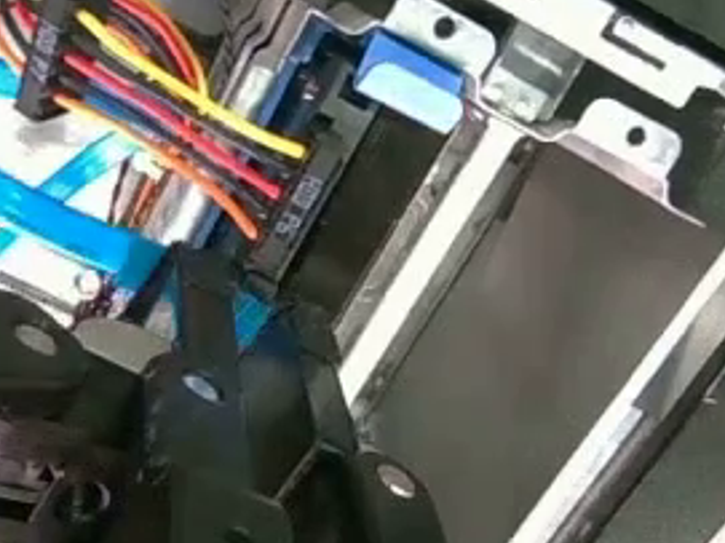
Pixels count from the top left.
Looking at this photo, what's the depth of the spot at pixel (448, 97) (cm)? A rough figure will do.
about 17 centimetres
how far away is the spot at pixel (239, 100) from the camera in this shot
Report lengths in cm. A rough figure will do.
about 18 centimetres
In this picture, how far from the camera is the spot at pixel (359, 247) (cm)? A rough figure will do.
about 19 centimetres
